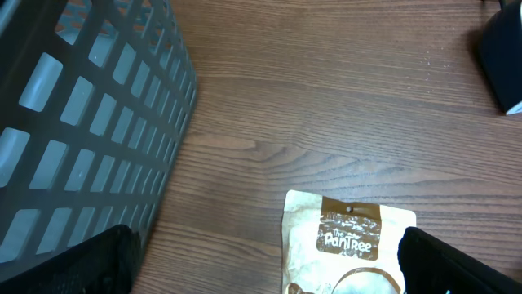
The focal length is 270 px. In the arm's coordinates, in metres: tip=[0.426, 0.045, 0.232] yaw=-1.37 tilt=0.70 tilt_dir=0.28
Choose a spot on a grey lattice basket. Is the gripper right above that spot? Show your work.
Grey lattice basket: at (99, 82)
Spot straight below the gripper: (272, 222)
Offset right in the image ≈ -0.105 m
Offset up in the image ≈ 0.088 m
Image right, in the arm's axes = (cos(yaw), sin(yaw)) = (cos(-1.37), sin(-1.37)) = (0.199, -0.980)
Image up, in the arm's axes = (-sin(yaw), cos(yaw)) = (0.980, 0.199)
Move = offset right × image right + offset up × image up = -0.105 × (0.199, -0.980) + 0.088 × (0.980, 0.199) = (0.065, 0.120) m
Target = tip + move = (0.426, 0.045) + (0.065, 0.120) = (0.491, 0.165) m
Distance to move = √(0.065² + 0.120²) = 0.136 m
Lined up (within 0.02 m)? 0.136 ≥ 0.02, so no
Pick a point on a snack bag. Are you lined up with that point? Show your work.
Snack bag: at (341, 235)
Spot straight below the gripper: (272, 222)
Offset right in the image ≈ 0.082 m
Offset up in the image ≈ -0.015 m
Image right, in the arm's axes = (cos(yaw), sin(yaw)) = (cos(-1.37), sin(-1.37)) = (0.199, -0.980)
Image up, in the arm's axes = (-sin(yaw), cos(yaw)) = (0.980, 0.199)
Move = offset right × image right + offset up × image up = 0.082 × (0.199, -0.980) + (-0.015) × (0.980, 0.199) = (0.002, -0.083) m
Target = tip + move = (0.426, 0.045) + (0.002, -0.083) = (0.428, -0.038) m
Distance to move = √(0.002² + (-0.083)²) = 0.083 m
Lined up (within 0.02 m)? 0.083 ≥ 0.02, so no
